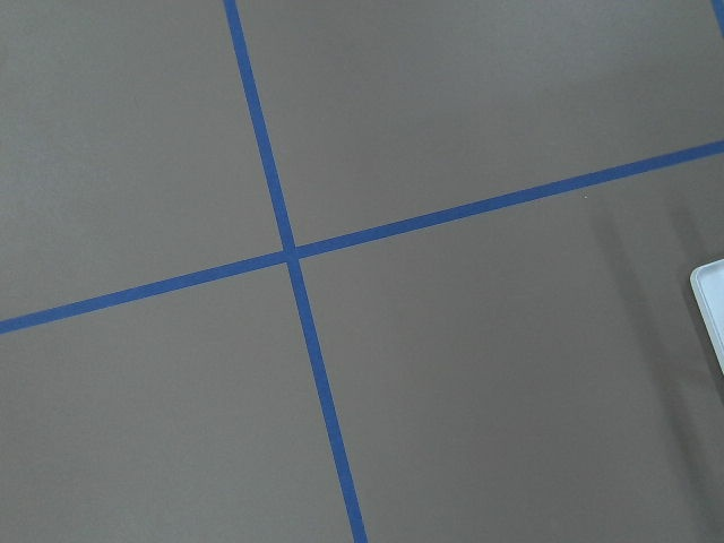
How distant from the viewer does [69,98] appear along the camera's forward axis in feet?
1.427

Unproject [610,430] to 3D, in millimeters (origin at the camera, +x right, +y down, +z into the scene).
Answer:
(195, 123, 413)

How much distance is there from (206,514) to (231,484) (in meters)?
0.029

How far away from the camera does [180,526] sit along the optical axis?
1.331 ft

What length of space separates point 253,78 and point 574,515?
1.422 ft

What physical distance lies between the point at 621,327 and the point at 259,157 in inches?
12.70

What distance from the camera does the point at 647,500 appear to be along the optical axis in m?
0.409

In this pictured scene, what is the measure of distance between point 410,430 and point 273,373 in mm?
116

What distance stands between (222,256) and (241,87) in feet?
0.464

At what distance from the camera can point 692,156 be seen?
43.3 cm

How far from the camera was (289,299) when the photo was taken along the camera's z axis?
0.421m

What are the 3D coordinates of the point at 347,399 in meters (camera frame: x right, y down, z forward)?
(-0.012, 0.099, 0.415)

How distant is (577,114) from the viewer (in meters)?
0.435

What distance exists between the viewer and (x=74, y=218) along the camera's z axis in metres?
0.426

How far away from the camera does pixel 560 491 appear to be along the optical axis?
1.342 feet

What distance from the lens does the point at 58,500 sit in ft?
1.335

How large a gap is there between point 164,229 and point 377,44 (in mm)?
233

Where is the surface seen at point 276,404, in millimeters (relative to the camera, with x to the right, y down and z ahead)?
(-68, 102, 414)
